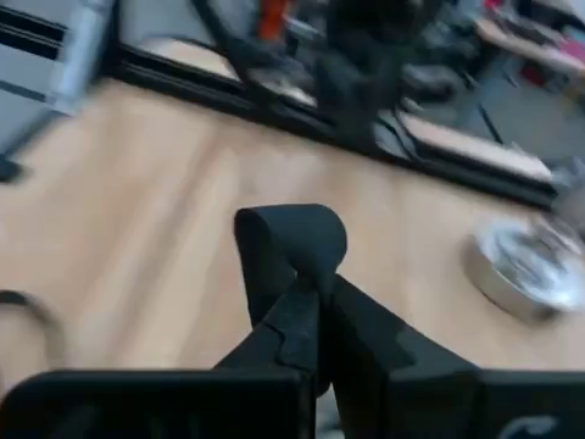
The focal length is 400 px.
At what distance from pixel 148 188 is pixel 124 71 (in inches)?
7.67

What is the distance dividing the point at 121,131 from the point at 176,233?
6.02 inches

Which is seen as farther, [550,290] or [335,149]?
[335,149]

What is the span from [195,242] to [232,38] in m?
0.259

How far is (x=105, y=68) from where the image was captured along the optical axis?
46.9 cm

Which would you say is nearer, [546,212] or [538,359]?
[538,359]

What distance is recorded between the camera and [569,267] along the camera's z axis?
42.4 centimetres

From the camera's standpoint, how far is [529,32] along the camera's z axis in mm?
1591

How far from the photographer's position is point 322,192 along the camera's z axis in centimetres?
44.9

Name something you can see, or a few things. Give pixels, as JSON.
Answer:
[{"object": "dark rubber band", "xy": [290, 234]}]

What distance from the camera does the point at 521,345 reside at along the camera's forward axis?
0.376 meters

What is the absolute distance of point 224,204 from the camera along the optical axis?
39.2cm

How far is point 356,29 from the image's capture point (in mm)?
320

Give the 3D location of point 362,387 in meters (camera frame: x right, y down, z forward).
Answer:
(0.012, 0.028, 0.067)

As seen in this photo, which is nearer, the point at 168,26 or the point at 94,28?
the point at 94,28

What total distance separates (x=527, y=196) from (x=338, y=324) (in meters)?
0.558

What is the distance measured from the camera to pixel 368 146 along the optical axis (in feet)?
1.696

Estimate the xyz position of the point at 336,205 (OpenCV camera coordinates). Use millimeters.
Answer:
(49, -16, 441)
